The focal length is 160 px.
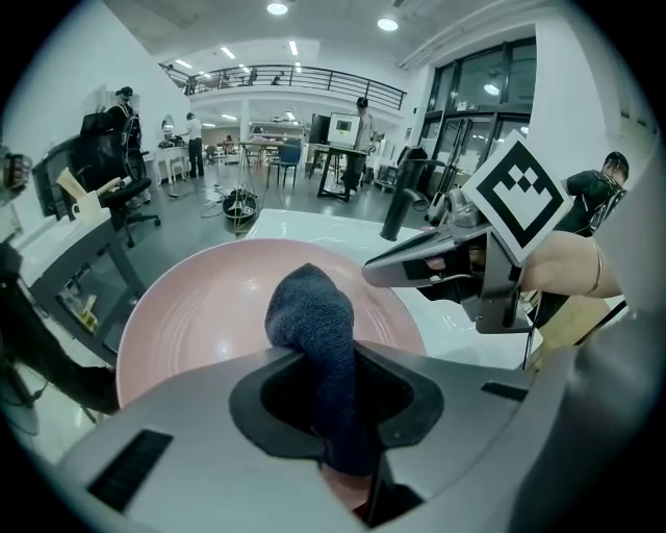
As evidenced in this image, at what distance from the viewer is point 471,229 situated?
3.99 inches

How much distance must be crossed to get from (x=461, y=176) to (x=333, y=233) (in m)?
4.093

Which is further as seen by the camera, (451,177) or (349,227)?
(451,177)

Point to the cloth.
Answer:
[318,323]

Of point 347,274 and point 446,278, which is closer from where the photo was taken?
point 446,278

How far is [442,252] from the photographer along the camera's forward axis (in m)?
0.118

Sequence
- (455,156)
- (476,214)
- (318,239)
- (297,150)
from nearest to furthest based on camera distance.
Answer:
(476,214) → (318,239) → (297,150) → (455,156)

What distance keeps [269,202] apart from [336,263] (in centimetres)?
196.6

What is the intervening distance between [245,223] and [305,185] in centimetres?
191.3

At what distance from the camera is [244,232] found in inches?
46.36

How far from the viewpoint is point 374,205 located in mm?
2649

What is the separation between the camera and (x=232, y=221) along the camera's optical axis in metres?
1.307

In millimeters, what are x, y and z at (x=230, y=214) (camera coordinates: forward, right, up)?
(1180, -864, 422)

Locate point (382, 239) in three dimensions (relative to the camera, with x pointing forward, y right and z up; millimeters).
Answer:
(368, 121, 59)

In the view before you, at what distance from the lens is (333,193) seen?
96.70 inches

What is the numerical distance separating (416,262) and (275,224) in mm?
286

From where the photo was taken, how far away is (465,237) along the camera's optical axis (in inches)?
3.98

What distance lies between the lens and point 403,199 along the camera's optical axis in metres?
0.312
